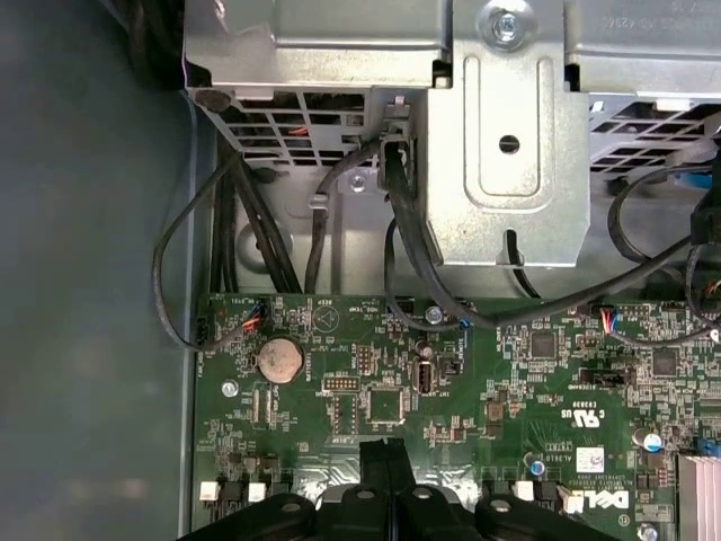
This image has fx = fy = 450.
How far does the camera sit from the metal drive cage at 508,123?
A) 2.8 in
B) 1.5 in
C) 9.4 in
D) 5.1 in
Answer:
D) 5.1 in
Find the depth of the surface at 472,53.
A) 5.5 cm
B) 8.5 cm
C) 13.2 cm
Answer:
C) 13.2 cm
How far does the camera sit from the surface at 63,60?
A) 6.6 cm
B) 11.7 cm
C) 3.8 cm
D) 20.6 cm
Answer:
B) 11.7 cm
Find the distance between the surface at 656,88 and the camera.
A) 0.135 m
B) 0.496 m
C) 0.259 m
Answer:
A) 0.135 m
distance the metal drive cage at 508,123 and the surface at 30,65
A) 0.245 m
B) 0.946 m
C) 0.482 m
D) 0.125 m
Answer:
D) 0.125 m
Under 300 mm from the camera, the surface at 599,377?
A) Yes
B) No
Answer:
A) Yes
